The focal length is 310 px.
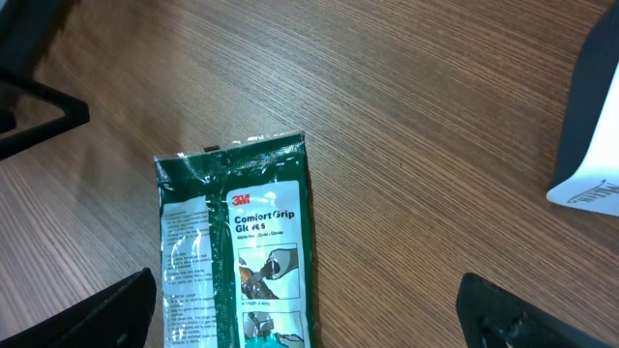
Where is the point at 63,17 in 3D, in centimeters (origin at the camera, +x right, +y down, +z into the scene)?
(-29.3, -18.8, 37.5)

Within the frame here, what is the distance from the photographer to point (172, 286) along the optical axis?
0.26 metres

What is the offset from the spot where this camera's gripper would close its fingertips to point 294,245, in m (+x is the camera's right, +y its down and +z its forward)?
(-0.009, 0.019, 0.139)

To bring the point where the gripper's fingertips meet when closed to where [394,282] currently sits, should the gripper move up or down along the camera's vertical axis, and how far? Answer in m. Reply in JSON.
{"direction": "down", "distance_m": 0.043}

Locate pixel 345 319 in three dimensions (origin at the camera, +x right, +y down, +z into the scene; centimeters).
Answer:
(2.9, 10.6, 22.7)

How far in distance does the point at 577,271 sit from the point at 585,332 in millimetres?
36

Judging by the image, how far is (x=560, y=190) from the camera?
178mm

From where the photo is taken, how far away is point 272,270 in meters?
0.23

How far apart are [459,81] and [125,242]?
12.66 inches

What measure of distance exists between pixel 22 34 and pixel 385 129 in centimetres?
44.0

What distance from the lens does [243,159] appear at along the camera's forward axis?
0.26 meters

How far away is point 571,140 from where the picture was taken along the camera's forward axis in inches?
7.04

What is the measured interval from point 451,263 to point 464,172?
0.210 feet

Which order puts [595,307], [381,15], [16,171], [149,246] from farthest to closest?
1. [16,171]
2. [149,246]
3. [381,15]
4. [595,307]

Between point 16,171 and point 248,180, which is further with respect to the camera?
point 16,171

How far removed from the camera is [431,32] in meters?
0.24

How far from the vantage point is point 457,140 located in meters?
0.23

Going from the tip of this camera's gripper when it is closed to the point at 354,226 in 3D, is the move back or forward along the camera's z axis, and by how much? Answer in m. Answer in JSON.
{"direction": "forward", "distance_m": 0.141}

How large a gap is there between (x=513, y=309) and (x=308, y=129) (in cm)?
20.6

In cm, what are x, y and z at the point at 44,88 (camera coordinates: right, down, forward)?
(-17.3, -5.6, 20.6)

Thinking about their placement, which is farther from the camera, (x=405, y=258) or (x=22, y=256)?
(x=22, y=256)

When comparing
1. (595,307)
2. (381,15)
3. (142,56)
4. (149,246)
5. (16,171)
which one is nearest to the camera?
(595,307)

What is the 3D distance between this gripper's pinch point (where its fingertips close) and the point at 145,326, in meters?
0.05

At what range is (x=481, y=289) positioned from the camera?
8.3 centimetres

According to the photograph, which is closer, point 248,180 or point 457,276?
point 457,276

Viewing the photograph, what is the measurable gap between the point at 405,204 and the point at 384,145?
1.86 inches

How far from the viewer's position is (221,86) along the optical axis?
0.29m
